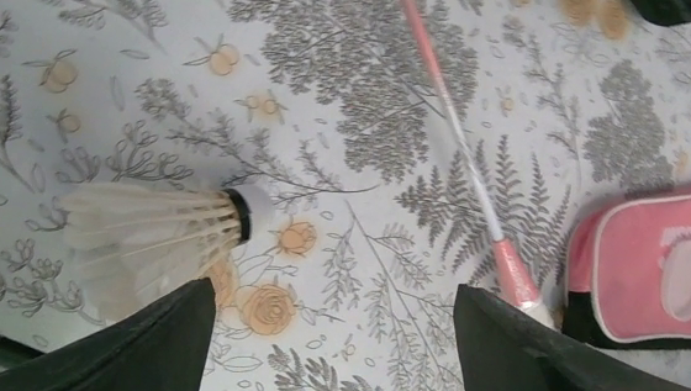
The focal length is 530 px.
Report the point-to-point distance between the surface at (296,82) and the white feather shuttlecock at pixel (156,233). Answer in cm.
~11.1 centimeters
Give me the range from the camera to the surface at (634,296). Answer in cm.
~38.7 centimeters
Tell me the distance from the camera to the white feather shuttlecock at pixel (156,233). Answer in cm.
~19.4 centimeters
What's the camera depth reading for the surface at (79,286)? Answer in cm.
~22.5 centimeters
